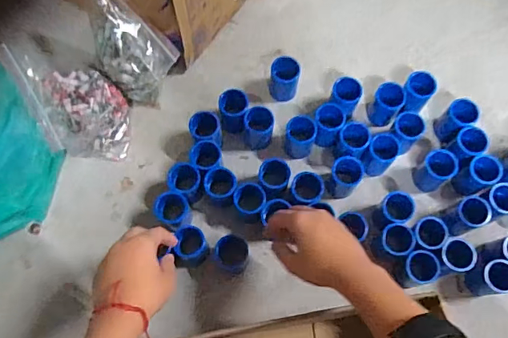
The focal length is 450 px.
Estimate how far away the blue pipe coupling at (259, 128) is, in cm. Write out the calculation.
Edge pixels: (259, 104), (259, 150)
Actual size ~ 6.0 cm
Apparent size = 150 - 104 = 46 px
Depth = focal length * actual size / apparent size = 450 * 6.0 / 46 = 58.7 cm
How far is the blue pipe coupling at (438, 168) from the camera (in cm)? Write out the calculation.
Edge pixels: (451, 152), (418, 189)
Actual size ~ 6.4 cm
Apparent size = sqrt((451 - 418)**2 + (189 - 152)**2) = 50 px
Depth = focal length * actual size / apparent size = 450 * 6.4 / 50 = 57.6 cm
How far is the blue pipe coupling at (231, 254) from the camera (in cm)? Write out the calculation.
Edge pixels: (232, 234), (232, 274)
Actual size ~ 5.0 cm
Apparent size = 274 - 234 = 40 px
Depth = focal length * actual size / apparent size = 450 * 5.0 / 40 = 56.2 cm
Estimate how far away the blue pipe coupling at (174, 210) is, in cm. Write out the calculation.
Edge pixels: (171, 191), (171, 230)
Actual size ~ 4.9 cm
Apparent size = 230 - 191 = 39 px
Depth = focal length * actual size / apparent size = 450 * 4.9 / 39 = 56.5 cm
